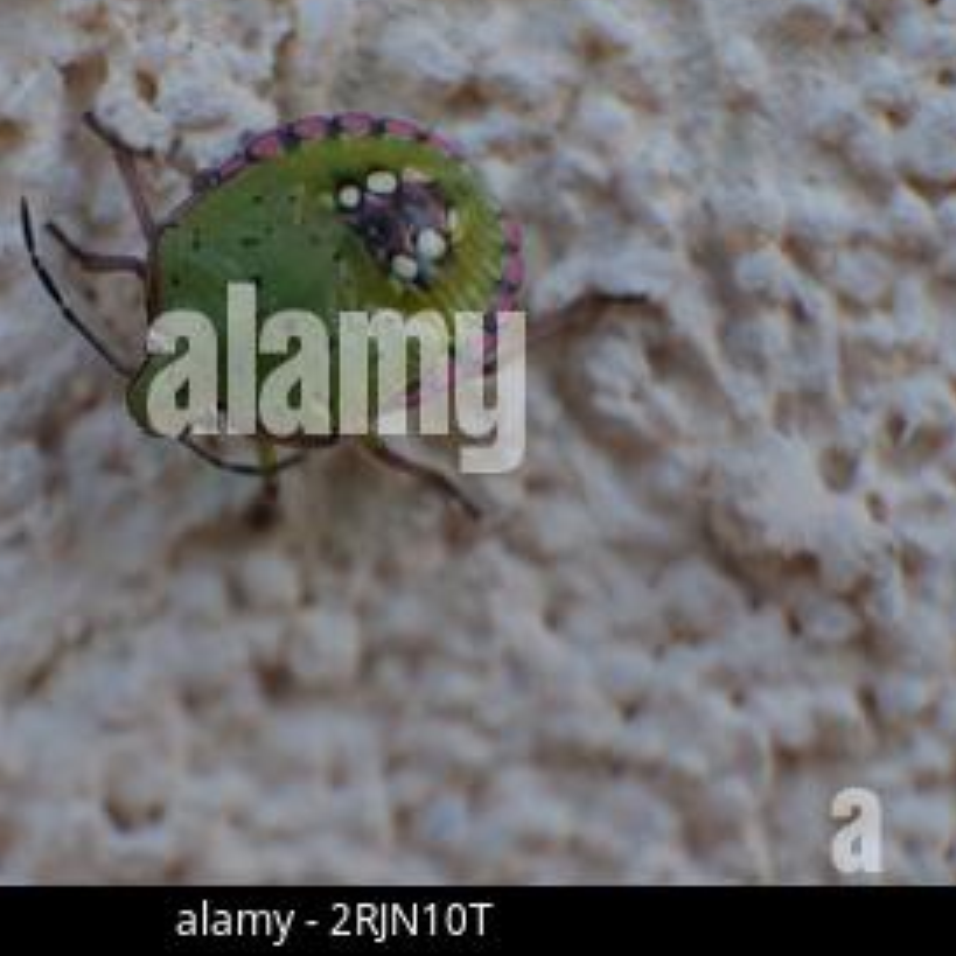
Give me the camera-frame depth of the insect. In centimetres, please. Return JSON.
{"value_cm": 9.2}
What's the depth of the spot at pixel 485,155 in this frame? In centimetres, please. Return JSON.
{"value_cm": 9.5}
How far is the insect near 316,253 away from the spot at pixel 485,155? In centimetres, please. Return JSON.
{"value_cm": 0.6}
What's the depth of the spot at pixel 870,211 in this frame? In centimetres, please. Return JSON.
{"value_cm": 9.6}
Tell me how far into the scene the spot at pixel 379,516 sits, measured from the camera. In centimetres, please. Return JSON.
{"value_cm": 9.5}
